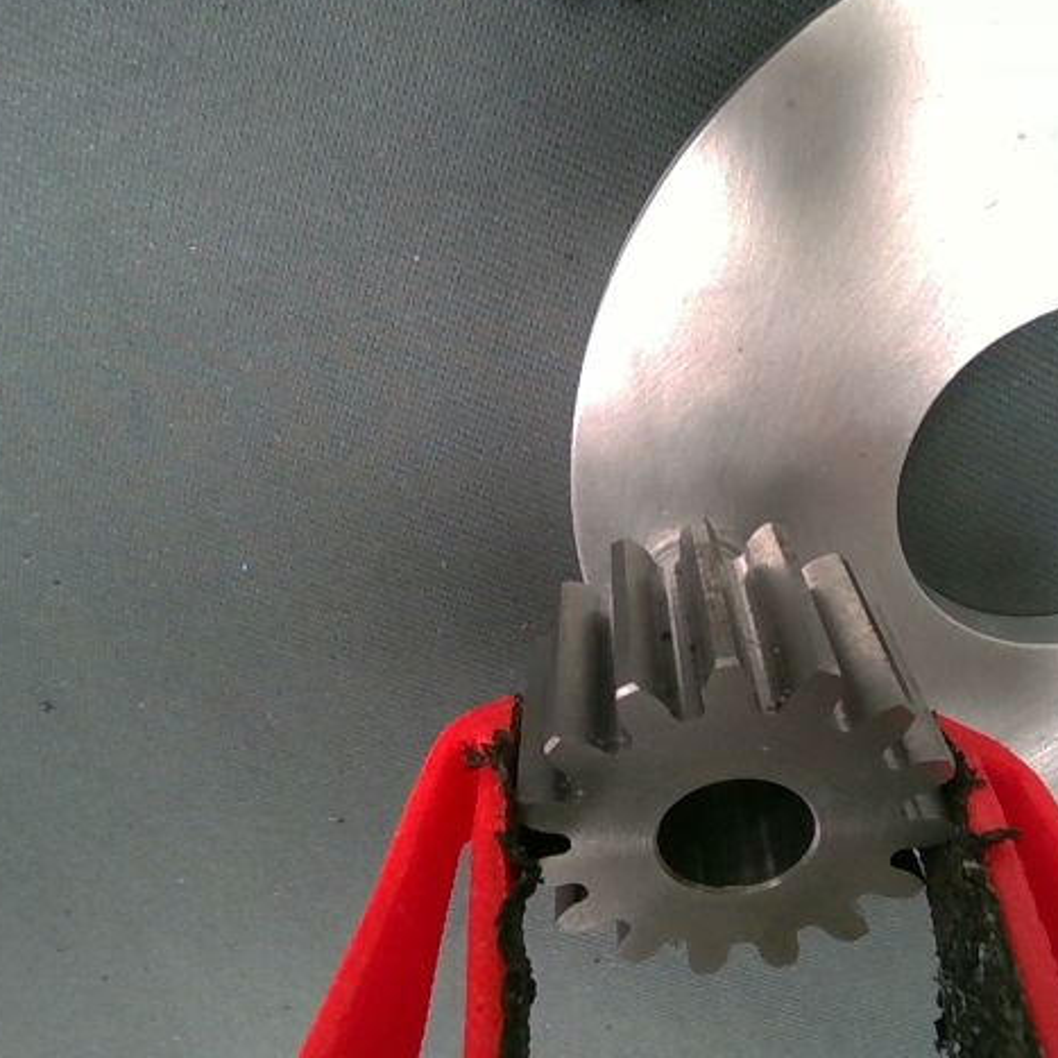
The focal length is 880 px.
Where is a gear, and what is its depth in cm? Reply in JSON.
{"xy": [737, 762], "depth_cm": 7.6}
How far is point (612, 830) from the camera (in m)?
0.08
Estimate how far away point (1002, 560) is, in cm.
12.5
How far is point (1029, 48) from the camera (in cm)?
9.0
